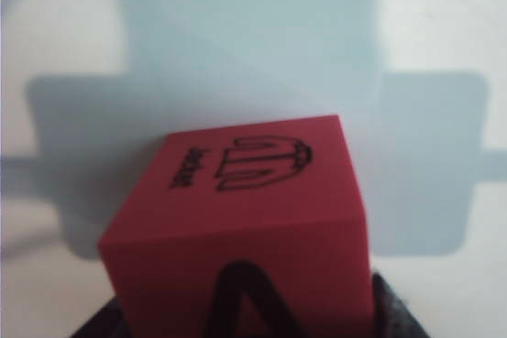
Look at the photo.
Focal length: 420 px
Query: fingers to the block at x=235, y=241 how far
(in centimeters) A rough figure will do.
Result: 2 centimeters
